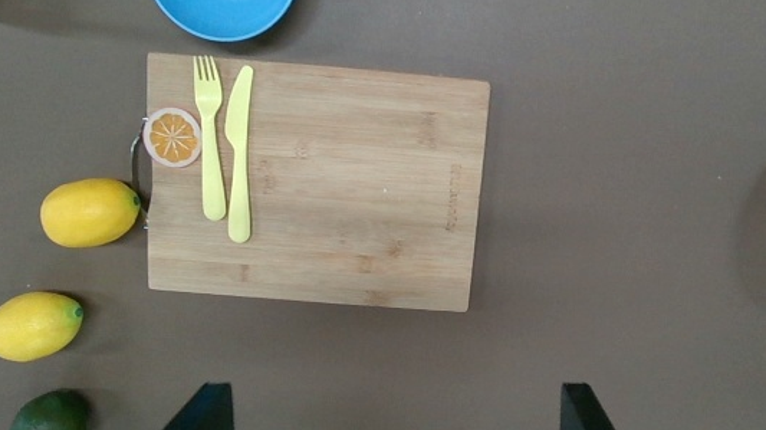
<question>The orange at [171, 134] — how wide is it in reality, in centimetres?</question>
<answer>5.6</answer>
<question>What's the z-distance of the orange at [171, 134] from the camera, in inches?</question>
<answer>21.1</answer>
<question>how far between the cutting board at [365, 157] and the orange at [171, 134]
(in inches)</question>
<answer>7.4</answer>
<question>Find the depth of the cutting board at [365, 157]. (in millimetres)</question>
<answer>550</answer>
